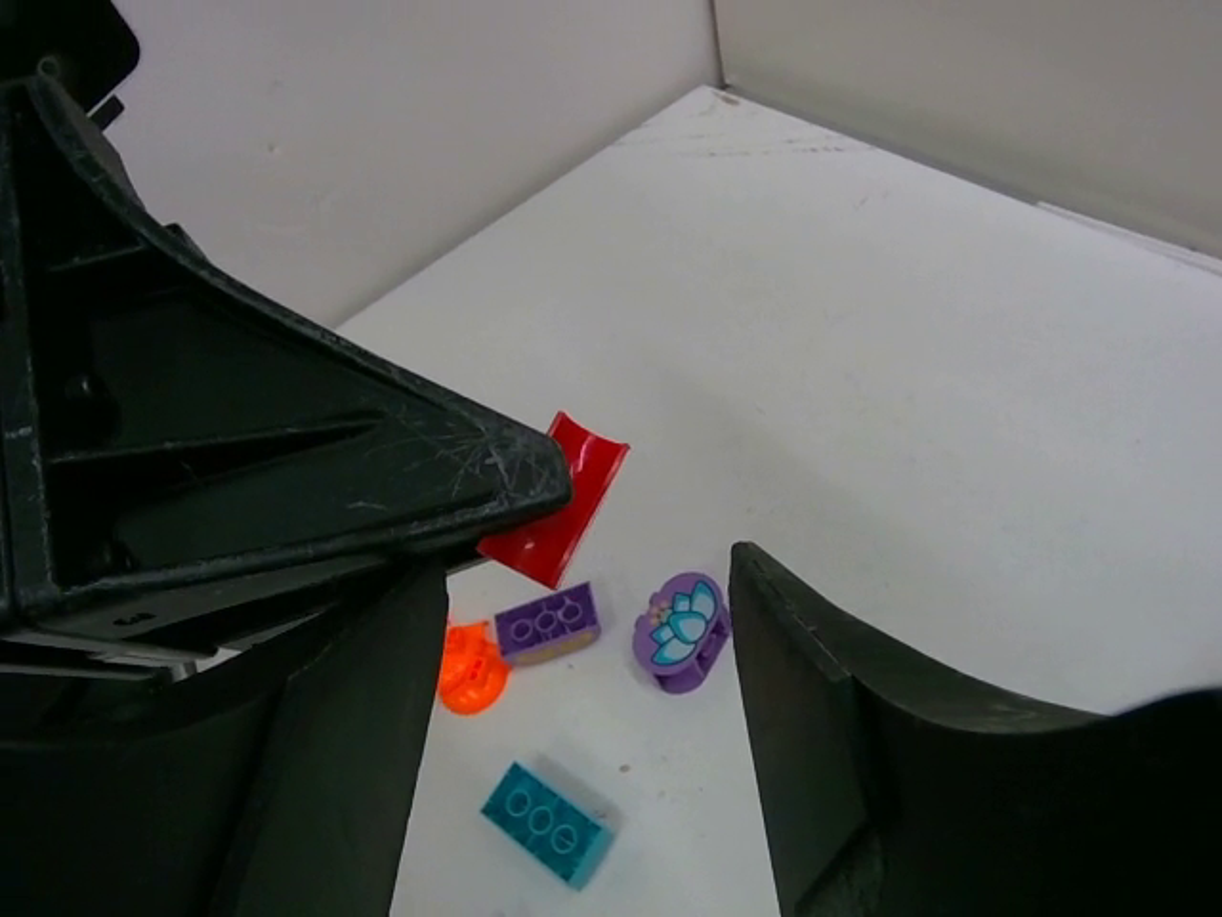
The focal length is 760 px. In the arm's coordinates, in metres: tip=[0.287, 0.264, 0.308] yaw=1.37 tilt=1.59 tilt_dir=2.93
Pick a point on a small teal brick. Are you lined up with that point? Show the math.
Small teal brick: pixel (524, 807)
Spot straight below the gripper: (588, 561)
Error right in the image ≈ -0.122 m
Error up in the image ≈ 0.041 m (measured in the arm's xy plane; from this camera angle, the point appears below the landing spot)
Image right, in the arm's axes = (cos(yaw), sin(yaw)) = (cos(1.37), sin(1.37)) = (0.199, 0.980)
Image up, in the arm's axes = (-sin(yaw), cos(yaw)) = (-0.980, 0.199)
Move = error right × image right + error up × image up = -0.122 × (0.199, 0.980) + 0.041 × (-0.980, 0.199) = (-0.064, -0.111) m
New position = tip + move = (0.287, 0.264) + (-0.064, -0.111) = (0.223, 0.153) m
Length of the move = √((-0.064)² + (-0.111)²) = 0.128 m
Lined up (within 0.02 m)? 0.128 ≥ 0.02, so no
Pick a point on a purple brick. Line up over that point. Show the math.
Purple brick: pixel (554, 625)
Spot straight below the gripper: (588, 561)
Error right in the image ≈ -0.105 m
Error up in the image ≈ 0.140 m (measured in the arm's xy plane; from this camera angle, the point appears below the landing spot)
Image right, in the arm's axes = (cos(yaw), sin(yaw)) = (cos(1.37), sin(1.37)) = (0.199, 0.980)
Image up, in the arm's axes = (-sin(yaw), cos(yaw)) = (-0.980, 0.199)
Move = error right × image right + error up × image up = -0.105 × (0.199, 0.980) + 0.140 × (-0.980, 0.199) = (-0.158, -0.075) m
New position = tip + move = (0.287, 0.264) + (-0.158, -0.075) = (0.129, 0.189) m
Length of the move = √((-0.158)² + (-0.075)²) = 0.175 m
Lined up already (within 0.02 m)? 0.175 ≥ 0.02, so no
